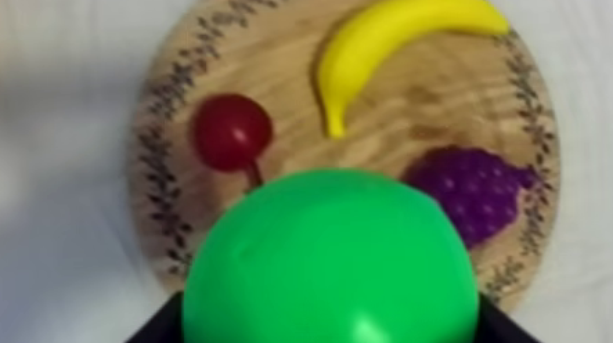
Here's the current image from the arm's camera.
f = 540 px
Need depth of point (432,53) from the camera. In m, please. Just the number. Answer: 0.392
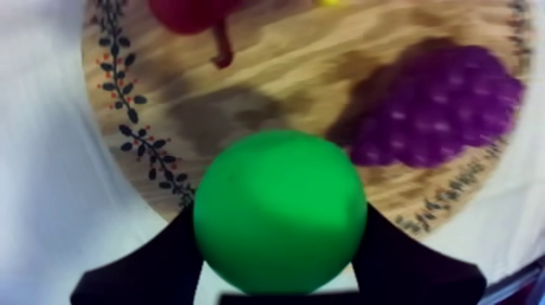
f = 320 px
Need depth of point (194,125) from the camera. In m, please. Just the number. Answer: 0.196
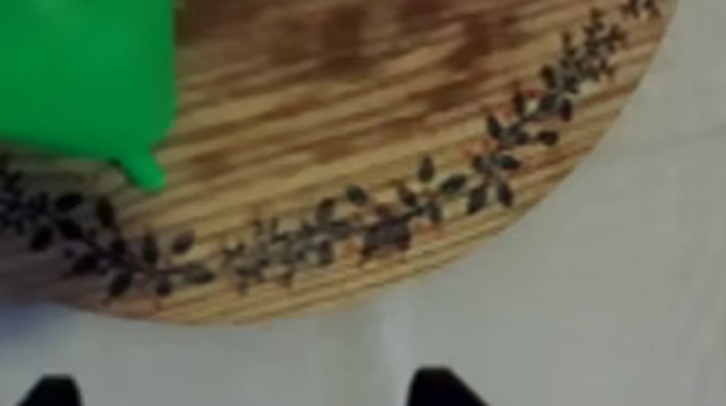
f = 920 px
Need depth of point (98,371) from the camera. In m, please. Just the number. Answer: 0.269
